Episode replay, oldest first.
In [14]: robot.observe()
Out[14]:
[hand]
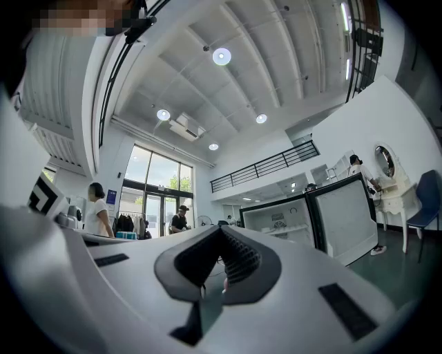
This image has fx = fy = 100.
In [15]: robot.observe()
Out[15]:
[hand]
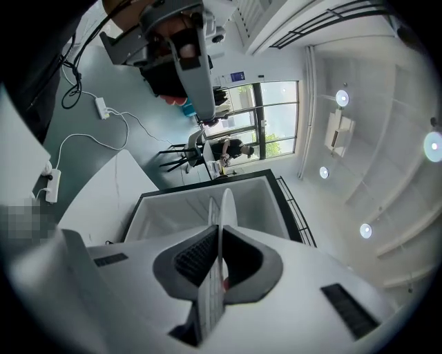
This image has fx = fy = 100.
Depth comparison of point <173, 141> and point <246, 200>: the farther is point <173, 141>.
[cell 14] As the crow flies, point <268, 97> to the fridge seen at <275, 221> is 19 feet.
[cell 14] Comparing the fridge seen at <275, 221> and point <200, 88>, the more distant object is point <200, 88>.
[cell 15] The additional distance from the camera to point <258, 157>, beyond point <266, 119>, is 4 feet.
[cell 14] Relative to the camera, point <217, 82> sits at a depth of 12 feet.
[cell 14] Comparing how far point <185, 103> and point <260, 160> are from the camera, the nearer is point <185, 103>.
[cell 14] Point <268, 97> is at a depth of 14 feet.
